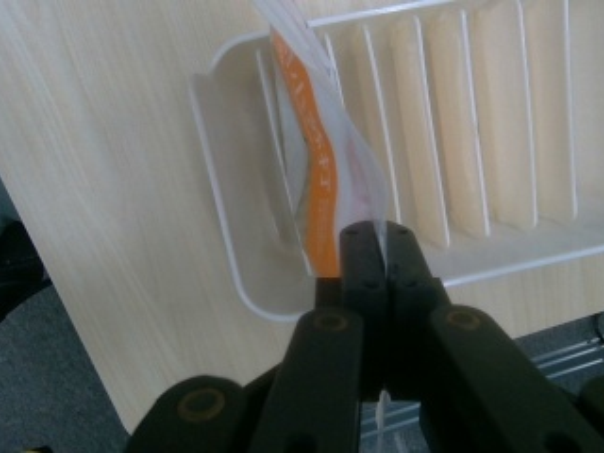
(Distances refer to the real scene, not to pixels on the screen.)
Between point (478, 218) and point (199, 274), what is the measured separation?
196 mm

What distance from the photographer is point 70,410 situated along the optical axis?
1051 millimetres

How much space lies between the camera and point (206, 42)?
0.262 metres

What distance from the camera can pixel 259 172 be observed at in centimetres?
27.9

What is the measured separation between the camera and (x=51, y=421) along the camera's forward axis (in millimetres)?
1058

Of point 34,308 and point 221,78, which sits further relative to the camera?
point 34,308

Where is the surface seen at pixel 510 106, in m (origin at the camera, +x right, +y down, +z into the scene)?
(0.129, -0.074, 0.242)

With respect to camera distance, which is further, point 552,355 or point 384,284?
point 552,355

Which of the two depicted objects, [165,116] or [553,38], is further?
[165,116]

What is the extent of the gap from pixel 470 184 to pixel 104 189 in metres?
0.242

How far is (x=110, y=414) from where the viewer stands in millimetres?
1057

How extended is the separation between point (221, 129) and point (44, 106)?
0.111 m

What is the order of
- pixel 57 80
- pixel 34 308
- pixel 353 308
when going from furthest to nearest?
pixel 34 308 → pixel 57 80 → pixel 353 308

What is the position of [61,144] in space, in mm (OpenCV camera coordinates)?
(-154, -53, 276)

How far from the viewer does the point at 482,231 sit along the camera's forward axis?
0.857ft

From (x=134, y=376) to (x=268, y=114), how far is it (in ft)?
0.713

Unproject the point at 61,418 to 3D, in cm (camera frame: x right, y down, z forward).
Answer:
(-58.9, 47.2, 105.6)

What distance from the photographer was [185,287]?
30.0cm

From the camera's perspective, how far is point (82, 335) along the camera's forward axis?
1.011 ft

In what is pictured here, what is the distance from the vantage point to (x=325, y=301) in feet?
0.284

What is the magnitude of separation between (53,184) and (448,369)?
0.960 ft

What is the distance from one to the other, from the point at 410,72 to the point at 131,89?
0.580ft

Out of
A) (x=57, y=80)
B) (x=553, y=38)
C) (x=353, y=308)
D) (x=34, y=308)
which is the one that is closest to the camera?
(x=353, y=308)
